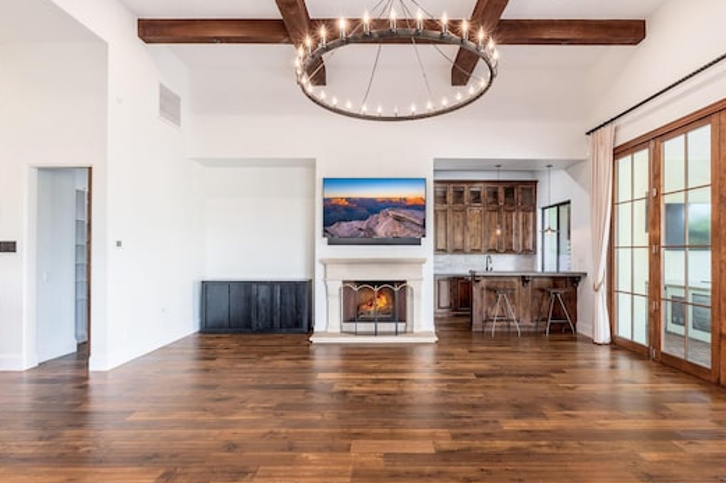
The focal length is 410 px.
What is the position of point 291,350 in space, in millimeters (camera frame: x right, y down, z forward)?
(-943, 1463, 5597)

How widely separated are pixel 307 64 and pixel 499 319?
514cm

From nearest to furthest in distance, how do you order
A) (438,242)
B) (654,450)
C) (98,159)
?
(654,450)
(98,159)
(438,242)

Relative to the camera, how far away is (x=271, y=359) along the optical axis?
5.09 m

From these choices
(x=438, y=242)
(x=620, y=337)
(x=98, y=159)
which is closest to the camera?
(x=98, y=159)

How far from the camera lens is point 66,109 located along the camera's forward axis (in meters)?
4.73

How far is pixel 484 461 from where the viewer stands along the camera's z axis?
8.18ft

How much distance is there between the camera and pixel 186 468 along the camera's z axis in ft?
8.22

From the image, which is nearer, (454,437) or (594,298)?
(454,437)

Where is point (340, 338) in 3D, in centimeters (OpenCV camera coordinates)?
(-32, 144, 611)

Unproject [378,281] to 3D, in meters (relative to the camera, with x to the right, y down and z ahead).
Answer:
(0.26, 0.65, 6.58)

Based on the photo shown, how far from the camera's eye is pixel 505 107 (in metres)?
6.43

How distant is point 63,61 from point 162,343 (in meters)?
3.57

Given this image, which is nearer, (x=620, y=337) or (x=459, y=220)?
(x=620, y=337)

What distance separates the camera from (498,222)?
8.84m

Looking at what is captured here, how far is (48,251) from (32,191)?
2.39 feet

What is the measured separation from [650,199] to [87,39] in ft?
22.0

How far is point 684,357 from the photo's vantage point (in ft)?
14.3

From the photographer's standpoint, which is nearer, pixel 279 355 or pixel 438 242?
pixel 279 355

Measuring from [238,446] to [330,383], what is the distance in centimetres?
141

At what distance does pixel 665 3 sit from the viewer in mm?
4631

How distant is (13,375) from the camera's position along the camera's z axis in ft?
14.8

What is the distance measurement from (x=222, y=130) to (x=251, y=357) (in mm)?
3622
